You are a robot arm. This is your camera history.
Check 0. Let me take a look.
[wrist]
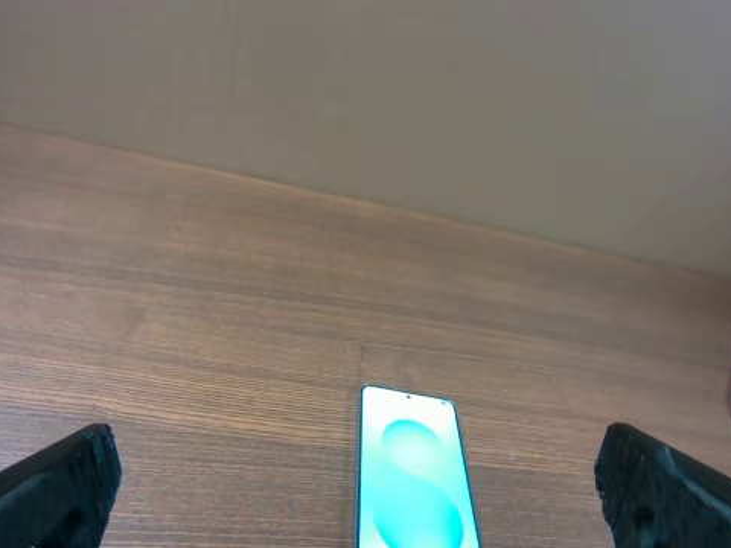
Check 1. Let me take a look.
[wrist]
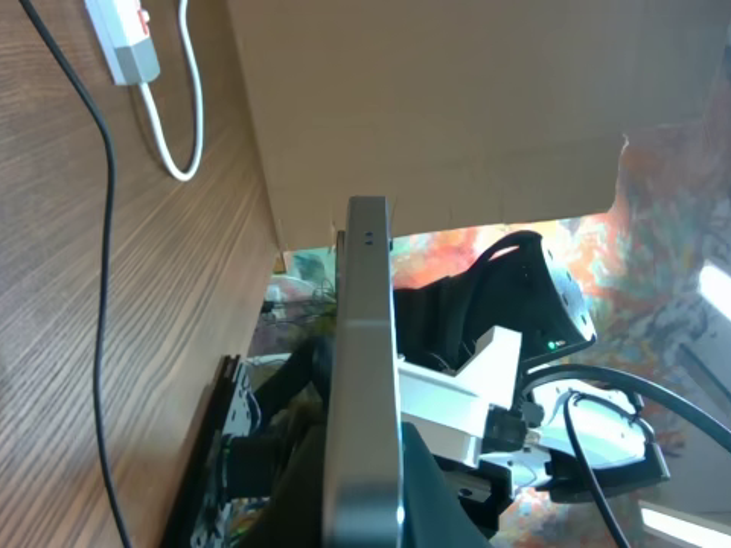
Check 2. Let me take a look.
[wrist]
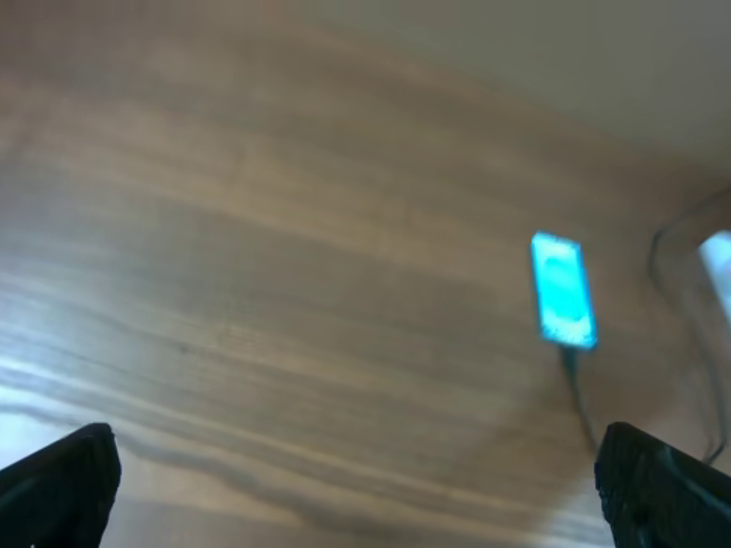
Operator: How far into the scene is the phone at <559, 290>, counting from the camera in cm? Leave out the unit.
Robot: 59.2
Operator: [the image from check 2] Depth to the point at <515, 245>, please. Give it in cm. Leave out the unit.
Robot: 61.2
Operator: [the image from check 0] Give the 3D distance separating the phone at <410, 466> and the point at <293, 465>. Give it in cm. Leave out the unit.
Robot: 7.1
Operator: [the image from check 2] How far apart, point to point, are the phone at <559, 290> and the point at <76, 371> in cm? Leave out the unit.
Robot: 50.8
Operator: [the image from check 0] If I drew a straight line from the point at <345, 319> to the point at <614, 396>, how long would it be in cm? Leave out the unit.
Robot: 24.2
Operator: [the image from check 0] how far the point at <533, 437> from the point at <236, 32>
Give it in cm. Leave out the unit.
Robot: 48.5
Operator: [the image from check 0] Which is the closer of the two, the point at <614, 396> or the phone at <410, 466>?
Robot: phone at <410, 466>
